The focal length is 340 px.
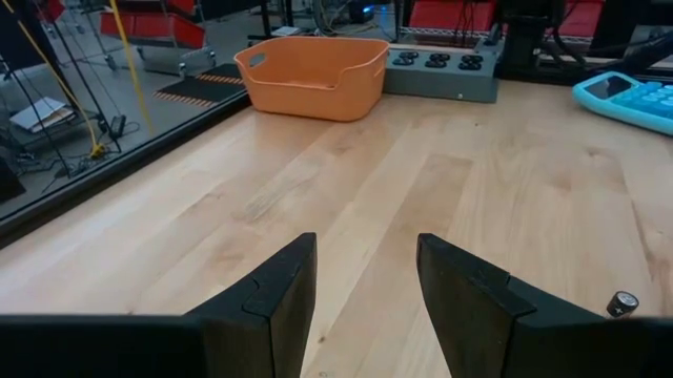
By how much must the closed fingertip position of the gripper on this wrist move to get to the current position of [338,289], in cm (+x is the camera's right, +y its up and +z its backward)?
(-1.1, -5.1, -13.5)

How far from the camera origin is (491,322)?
0.07 metres

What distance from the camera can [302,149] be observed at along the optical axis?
41.4 cm

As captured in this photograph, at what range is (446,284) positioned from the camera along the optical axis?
0.280ft

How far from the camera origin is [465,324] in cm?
7.6

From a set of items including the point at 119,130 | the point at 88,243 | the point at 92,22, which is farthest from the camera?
the point at 92,22

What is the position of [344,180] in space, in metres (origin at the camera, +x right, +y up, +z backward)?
(0.005, 0.013, -0.358)

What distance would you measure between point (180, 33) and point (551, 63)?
11.983ft

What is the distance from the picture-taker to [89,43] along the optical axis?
12.228ft

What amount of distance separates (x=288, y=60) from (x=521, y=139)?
1.240ft

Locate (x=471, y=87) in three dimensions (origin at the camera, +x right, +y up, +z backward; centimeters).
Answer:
(19.4, 15.4, -49.7)

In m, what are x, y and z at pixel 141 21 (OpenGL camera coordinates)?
(-1.983, 1.716, -3.381)

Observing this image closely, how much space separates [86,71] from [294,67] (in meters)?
3.92

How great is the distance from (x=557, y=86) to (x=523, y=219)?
0.36 m

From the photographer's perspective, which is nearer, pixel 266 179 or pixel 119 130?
pixel 266 179

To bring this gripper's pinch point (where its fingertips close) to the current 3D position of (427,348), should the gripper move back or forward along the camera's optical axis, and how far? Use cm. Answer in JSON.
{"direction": "forward", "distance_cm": 9.6}

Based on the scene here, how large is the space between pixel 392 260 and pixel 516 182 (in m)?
0.17

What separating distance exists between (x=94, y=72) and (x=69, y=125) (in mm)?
1388

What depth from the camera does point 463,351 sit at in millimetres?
77

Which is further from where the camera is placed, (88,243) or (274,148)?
(274,148)

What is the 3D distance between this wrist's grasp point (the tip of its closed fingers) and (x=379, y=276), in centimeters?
15.1

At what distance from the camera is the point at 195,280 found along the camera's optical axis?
0.849 ft

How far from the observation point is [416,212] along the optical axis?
309 mm

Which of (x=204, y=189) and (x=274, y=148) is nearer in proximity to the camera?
(x=204, y=189)

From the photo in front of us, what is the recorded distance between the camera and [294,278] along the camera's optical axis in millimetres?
74

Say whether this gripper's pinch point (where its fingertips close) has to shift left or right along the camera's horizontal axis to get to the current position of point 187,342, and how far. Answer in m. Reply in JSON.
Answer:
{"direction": "left", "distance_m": 0.026}

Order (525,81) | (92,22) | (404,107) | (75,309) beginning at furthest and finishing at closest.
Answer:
(92,22)
(525,81)
(404,107)
(75,309)
